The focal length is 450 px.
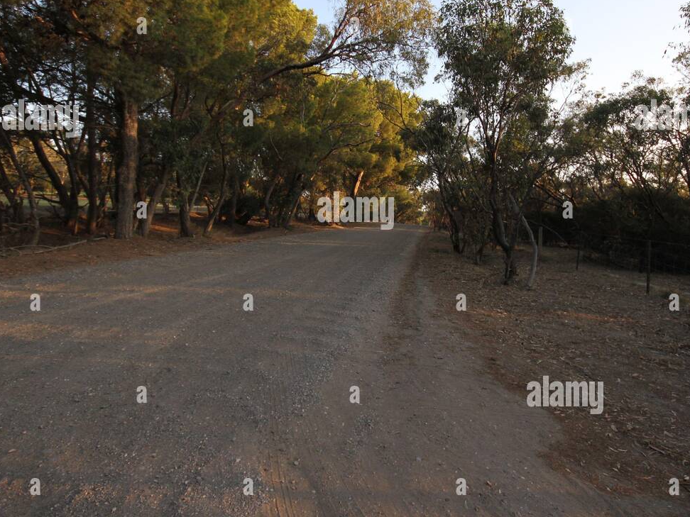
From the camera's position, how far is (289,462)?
119 inches

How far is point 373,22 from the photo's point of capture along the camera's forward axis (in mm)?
16079

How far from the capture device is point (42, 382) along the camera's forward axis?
13.1 feet

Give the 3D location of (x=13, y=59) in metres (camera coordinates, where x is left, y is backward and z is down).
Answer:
(9.18, -12.59, -5.53)

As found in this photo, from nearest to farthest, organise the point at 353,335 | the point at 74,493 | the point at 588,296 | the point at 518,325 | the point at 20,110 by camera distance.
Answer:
the point at 74,493, the point at 353,335, the point at 518,325, the point at 588,296, the point at 20,110

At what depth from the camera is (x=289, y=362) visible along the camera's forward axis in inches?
196

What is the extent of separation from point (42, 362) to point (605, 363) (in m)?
6.36

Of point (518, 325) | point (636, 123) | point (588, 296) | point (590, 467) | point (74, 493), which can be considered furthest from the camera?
point (636, 123)

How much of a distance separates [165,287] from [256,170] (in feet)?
73.3

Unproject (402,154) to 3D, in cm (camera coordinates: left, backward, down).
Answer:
(-555, -4266, -999)

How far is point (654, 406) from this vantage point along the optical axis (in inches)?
173

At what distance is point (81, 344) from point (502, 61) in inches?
443

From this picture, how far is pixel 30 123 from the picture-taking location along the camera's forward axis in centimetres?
1404

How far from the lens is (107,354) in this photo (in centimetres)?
478

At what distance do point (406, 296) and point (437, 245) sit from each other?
642 inches

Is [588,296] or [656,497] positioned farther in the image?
[588,296]

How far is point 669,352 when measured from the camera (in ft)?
20.4

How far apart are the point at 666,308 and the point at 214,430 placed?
973 centimetres

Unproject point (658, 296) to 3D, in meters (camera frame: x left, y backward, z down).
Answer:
(-7.72, -10.97, 0.94)

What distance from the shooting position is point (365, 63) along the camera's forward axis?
16767mm

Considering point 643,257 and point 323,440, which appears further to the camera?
point 643,257

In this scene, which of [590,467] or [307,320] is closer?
[590,467]

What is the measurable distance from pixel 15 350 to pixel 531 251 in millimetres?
23474
